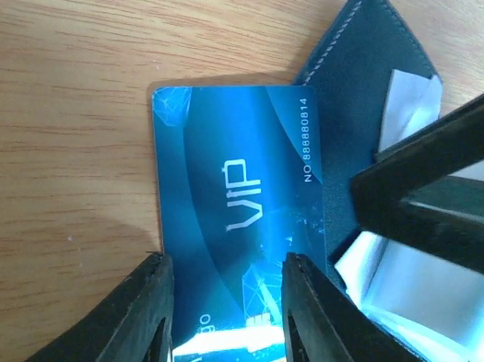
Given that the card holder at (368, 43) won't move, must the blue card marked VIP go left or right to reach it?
right
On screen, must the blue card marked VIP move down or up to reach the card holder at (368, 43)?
up
